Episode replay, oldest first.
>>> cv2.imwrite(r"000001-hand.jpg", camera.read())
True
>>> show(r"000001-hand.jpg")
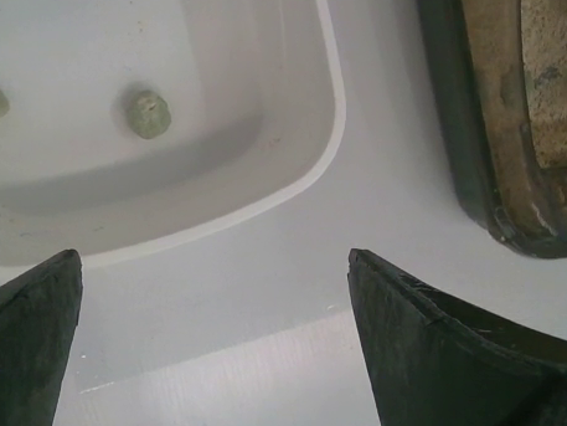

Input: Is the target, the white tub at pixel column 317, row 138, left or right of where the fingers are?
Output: right
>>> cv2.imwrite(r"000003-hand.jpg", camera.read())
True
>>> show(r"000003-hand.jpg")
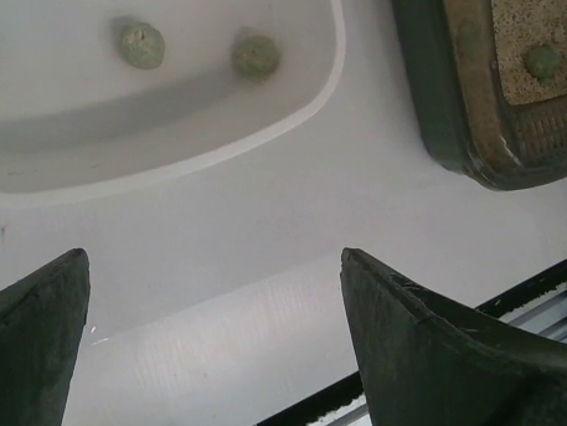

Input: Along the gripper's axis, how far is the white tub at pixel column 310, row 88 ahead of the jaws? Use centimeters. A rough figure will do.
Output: roughly 18 centimeters
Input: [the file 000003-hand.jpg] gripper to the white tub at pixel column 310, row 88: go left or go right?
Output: right
